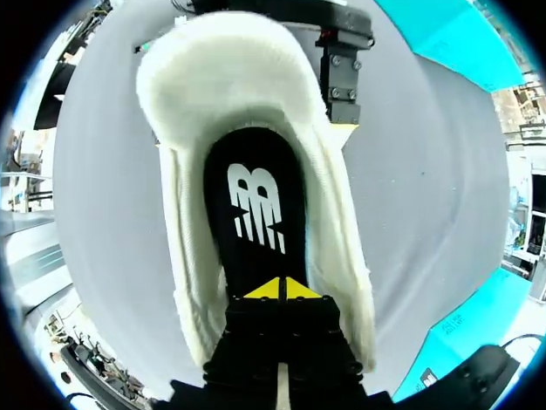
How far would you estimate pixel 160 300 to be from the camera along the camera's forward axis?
0.159 m

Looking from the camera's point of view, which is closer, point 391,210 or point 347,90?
point 347,90

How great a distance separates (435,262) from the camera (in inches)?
5.84

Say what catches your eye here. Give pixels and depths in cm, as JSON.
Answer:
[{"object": "black insole", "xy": [257, 215], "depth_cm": 11.4}]

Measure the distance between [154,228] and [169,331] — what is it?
138 millimetres

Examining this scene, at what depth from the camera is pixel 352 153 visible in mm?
139

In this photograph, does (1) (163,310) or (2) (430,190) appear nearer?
(2) (430,190)

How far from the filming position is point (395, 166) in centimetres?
13.9

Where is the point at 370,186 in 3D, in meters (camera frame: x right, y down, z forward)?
(0.083, -0.017, 0.142)

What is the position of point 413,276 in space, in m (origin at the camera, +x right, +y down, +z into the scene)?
(0.158, 0.080, 0.150)

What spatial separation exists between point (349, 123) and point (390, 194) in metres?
0.086

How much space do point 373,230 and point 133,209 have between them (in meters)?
0.236

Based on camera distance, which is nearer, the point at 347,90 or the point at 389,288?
the point at 347,90

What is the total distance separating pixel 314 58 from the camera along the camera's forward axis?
5.06 inches

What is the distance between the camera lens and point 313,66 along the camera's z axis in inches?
5.10

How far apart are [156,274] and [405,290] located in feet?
0.905

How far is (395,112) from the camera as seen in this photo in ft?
0.434

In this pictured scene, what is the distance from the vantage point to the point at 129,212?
0.149 meters
